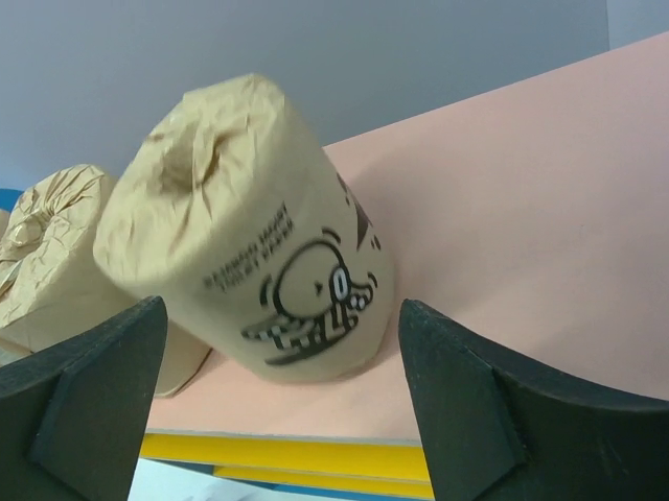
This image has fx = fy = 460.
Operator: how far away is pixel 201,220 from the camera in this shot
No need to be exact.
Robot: 16 cm, roughly.
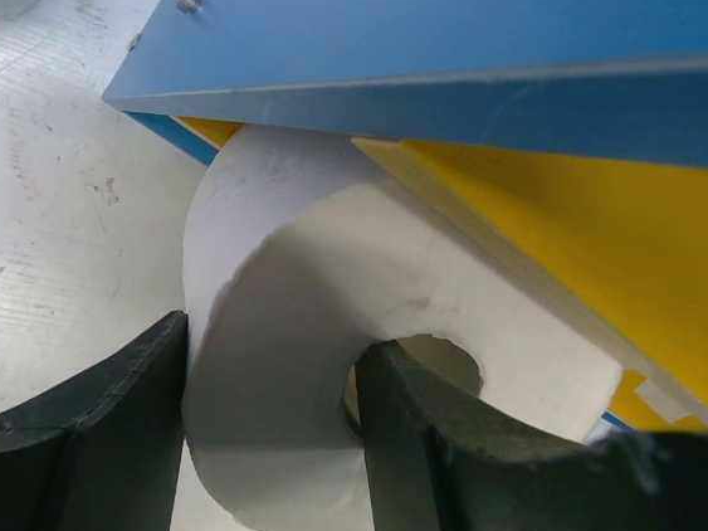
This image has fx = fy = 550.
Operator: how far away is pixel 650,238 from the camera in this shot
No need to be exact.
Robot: 10 cm, roughly.
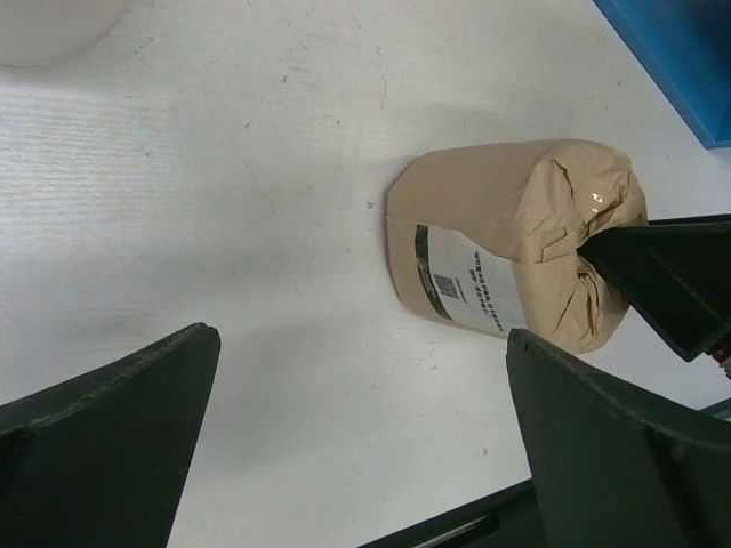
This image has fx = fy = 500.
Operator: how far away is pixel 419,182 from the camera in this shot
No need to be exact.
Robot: 28 cm, roughly.
